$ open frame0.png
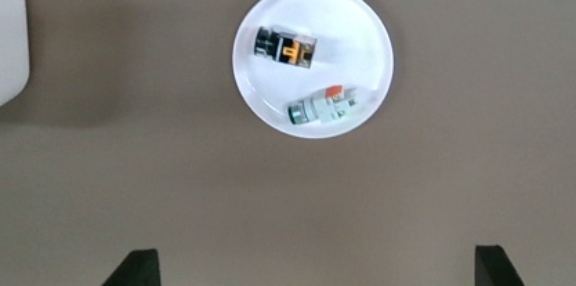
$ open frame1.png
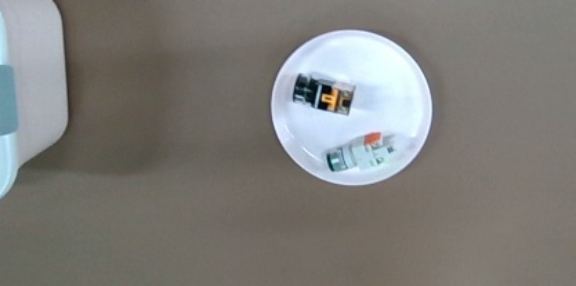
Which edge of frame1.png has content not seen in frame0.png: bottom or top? top
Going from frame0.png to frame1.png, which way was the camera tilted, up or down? up
